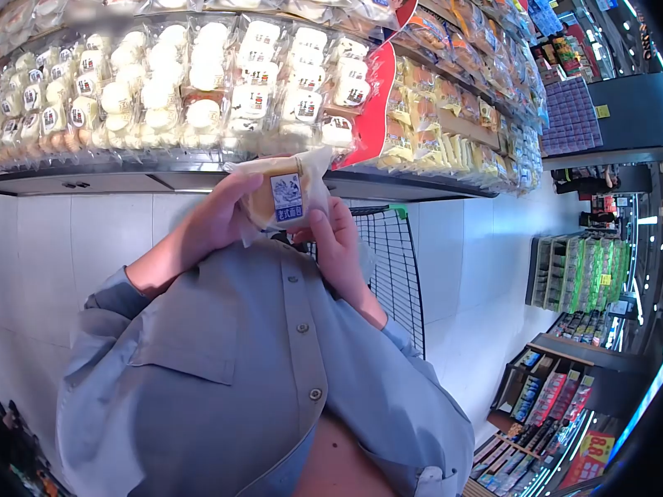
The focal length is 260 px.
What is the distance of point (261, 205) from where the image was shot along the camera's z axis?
290 millimetres

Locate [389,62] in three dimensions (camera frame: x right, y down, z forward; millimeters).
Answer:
(126, -365, 398)

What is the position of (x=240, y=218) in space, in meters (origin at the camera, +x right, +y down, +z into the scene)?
(-0.115, -0.038, 0.307)

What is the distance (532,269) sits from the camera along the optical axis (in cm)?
252.5

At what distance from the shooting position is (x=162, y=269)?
28.3 cm

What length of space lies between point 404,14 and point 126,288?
65.3cm

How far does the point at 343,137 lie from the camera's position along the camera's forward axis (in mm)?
481

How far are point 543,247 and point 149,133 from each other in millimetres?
3700

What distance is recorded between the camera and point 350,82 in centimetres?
42.2

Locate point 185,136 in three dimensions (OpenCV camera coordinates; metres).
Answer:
(-0.281, -0.212, 0.399)

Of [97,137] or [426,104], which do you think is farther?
[426,104]

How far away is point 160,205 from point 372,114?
1244 mm

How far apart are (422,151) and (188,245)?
20.79 inches

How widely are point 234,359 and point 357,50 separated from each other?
56.2 cm

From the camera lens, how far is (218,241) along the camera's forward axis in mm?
312

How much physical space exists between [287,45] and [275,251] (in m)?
0.372

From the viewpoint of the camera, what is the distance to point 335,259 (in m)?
0.324

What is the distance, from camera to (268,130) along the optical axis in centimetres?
42.8

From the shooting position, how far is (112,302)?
233 mm
